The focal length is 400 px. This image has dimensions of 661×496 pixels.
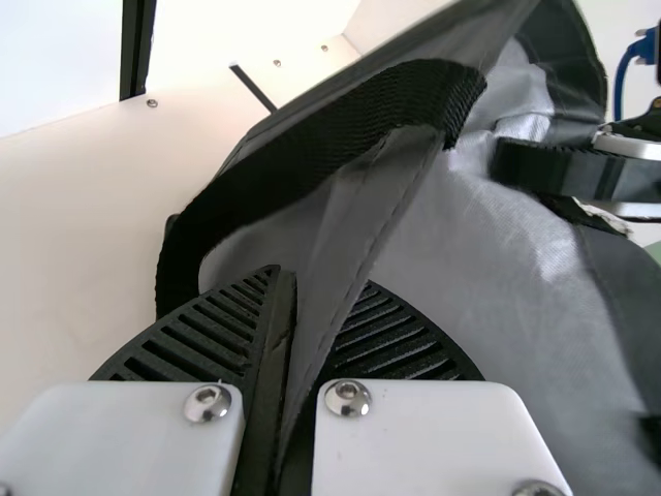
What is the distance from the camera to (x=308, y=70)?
72.7cm

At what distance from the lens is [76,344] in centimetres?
39.2

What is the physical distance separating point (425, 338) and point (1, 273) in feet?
1.48

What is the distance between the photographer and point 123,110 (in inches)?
20.49

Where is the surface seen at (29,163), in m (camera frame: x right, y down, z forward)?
(-0.332, -0.086, 0.439)

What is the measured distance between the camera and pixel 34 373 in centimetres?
36.8

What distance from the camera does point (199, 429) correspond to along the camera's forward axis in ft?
0.21

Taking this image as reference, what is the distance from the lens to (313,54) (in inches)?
29.67

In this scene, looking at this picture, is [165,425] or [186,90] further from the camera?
[186,90]

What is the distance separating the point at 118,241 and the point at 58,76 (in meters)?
0.19

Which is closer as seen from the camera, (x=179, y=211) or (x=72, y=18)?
(x=72, y=18)

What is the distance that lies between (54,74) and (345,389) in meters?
0.51

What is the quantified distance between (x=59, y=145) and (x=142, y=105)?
118mm

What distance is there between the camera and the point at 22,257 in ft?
1.31

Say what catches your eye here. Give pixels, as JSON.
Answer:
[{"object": "rim fabric", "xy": [382, 196]}]

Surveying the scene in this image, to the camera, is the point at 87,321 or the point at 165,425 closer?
the point at 165,425

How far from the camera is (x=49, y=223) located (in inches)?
16.71

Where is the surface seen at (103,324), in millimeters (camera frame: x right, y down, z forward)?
(-232, 85, 410)
